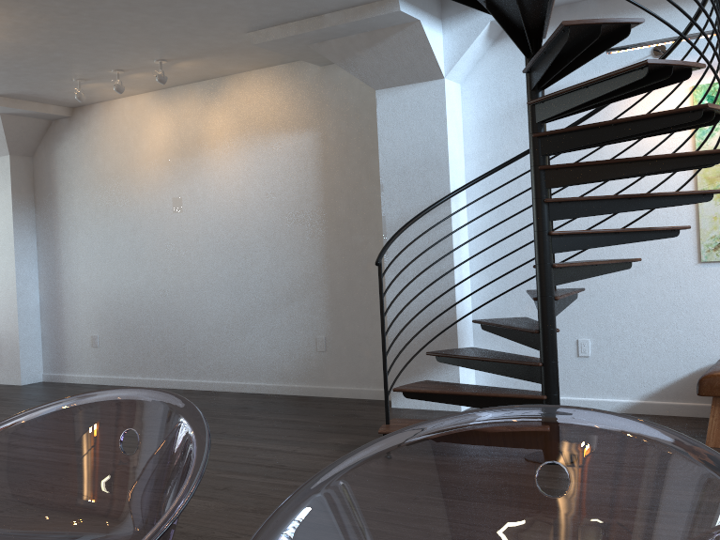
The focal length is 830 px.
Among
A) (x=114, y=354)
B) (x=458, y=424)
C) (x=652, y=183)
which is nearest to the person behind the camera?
(x=458, y=424)

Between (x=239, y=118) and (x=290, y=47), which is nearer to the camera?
(x=290, y=47)

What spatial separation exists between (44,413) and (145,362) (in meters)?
7.41

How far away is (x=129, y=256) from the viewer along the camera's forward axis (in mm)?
8521

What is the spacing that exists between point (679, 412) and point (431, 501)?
213 inches

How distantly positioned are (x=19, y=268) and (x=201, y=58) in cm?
357

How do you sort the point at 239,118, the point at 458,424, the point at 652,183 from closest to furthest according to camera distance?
the point at 458,424 < the point at 652,183 < the point at 239,118

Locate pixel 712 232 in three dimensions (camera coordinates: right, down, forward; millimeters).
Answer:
(2378, -254, 5749)

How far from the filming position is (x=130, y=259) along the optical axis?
8.51 metres

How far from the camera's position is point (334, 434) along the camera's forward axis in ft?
18.9

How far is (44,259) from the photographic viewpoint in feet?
30.1

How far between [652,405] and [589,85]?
2.67 m

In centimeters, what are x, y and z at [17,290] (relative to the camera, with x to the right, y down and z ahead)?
(-377, 23, 900)

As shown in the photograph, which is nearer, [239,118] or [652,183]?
[652,183]

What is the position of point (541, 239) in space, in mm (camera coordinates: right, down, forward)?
(1027, -171, 4790)

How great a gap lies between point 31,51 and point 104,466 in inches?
239

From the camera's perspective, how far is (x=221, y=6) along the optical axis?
5686 millimetres

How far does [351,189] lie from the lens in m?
7.16

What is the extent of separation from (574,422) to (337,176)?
20.9 feet

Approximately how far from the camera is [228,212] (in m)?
7.84

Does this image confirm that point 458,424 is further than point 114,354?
No

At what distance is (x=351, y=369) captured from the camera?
7.22 meters

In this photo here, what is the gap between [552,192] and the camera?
248 inches
